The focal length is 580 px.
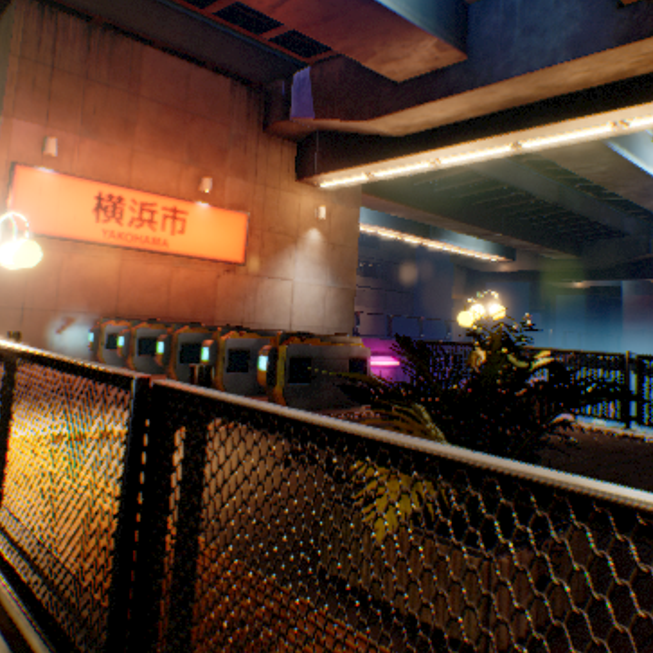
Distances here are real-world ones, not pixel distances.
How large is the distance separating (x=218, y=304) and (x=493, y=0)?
10.9m

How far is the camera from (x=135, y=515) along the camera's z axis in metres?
2.16

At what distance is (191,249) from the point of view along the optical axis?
16428mm

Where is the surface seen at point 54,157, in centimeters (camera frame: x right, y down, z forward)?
(-678, -425, 1388)

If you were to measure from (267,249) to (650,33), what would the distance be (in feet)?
39.1

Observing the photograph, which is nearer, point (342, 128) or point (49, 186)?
point (49, 186)

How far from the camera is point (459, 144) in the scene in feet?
47.0

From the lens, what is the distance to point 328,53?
15608mm

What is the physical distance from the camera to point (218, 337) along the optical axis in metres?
10.6

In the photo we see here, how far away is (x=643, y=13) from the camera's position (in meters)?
9.85

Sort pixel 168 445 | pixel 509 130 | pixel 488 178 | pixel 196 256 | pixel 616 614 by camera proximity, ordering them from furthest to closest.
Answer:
1. pixel 488 178
2. pixel 196 256
3. pixel 509 130
4. pixel 616 614
5. pixel 168 445

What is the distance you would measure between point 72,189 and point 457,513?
45.2 feet

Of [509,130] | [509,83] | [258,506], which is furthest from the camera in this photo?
[509,130]

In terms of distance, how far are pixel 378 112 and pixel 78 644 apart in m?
14.0

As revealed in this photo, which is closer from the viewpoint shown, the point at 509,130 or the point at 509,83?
the point at 509,83

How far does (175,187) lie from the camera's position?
16159 mm

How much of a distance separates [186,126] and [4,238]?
5919 mm

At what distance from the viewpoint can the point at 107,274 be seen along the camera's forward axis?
15004mm

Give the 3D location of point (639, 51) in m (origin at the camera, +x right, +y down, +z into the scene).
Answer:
(5.79, -5.13, 10.26)

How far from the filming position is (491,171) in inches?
1090

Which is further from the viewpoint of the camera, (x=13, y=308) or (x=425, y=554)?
(x=13, y=308)

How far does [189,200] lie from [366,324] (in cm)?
4294

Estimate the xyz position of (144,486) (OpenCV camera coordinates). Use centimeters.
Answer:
(-62, 53, 201)
